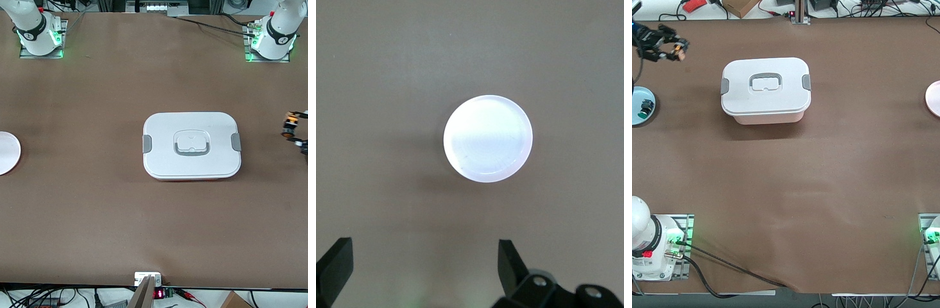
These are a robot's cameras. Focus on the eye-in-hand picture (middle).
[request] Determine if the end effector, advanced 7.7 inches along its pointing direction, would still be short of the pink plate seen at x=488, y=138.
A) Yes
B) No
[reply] A)
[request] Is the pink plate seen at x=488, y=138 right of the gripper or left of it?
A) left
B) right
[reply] B)
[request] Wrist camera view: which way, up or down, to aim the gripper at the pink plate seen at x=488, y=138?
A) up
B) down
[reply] A)
